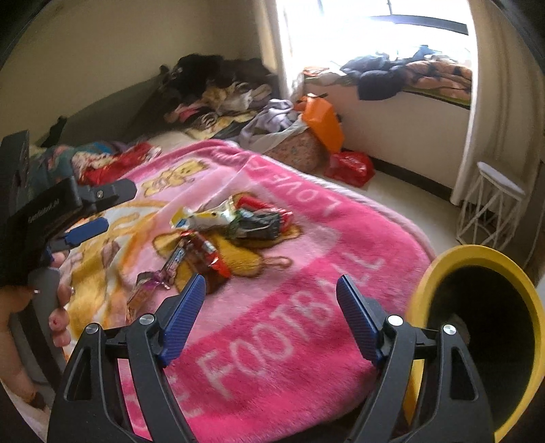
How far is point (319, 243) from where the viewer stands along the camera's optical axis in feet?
0.93

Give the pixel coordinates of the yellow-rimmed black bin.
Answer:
[477, 324]

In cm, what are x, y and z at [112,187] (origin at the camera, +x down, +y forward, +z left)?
(-2.6, 11.7, 11.4)

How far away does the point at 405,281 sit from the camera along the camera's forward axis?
8.39 inches

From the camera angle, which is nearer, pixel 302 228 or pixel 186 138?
pixel 302 228

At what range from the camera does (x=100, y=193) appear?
107 millimetres

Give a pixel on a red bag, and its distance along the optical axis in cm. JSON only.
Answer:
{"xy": [351, 167], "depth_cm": 132.1}

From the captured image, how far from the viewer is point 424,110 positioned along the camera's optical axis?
89.0 centimetres

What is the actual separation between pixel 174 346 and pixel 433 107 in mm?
1481

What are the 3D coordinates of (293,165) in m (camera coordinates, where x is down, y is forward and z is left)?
(-0.415, 1.435, -0.157)

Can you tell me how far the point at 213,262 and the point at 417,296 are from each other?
225 mm

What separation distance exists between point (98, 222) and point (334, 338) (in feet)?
0.95

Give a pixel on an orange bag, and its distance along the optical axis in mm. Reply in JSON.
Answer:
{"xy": [322, 119], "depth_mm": 1285}

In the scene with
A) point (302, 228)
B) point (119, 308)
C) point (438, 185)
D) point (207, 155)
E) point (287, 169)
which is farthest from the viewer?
point (438, 185)

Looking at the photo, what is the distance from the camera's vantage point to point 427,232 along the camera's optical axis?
907mm

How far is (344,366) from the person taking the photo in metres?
0.15

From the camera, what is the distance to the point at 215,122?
59.23 inches

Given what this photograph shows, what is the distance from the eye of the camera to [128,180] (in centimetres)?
13.8

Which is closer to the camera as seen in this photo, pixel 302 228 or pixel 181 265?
pixel 181 265

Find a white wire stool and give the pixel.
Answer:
(491, 208)

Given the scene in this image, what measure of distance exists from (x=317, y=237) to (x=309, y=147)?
4.114ft
